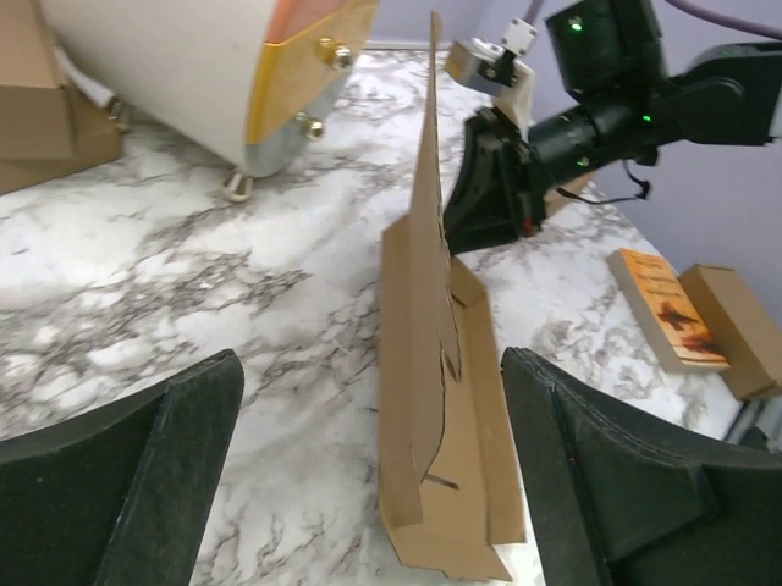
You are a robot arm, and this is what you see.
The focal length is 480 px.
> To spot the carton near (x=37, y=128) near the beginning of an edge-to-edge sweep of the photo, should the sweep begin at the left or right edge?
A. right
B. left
B. left
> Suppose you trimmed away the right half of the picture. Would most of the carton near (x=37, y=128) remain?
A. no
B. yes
B. yes
